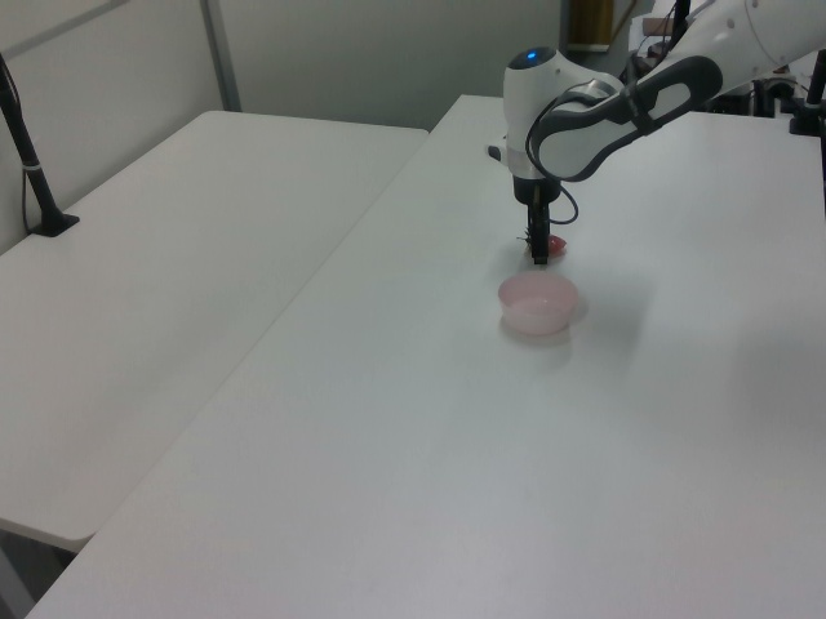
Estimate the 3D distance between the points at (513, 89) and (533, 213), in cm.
21.2
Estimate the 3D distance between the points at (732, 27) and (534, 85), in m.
0.272
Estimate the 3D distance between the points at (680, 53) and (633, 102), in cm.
7.6
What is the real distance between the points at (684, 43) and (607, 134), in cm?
13.7
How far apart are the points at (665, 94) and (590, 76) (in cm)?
16.6
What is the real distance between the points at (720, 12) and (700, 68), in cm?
7.0
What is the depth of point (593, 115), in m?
0.998
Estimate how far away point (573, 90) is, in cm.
107.6
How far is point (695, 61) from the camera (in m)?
0.918
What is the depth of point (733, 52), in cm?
90.9
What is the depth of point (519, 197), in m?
1.237
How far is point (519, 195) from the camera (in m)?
1.234
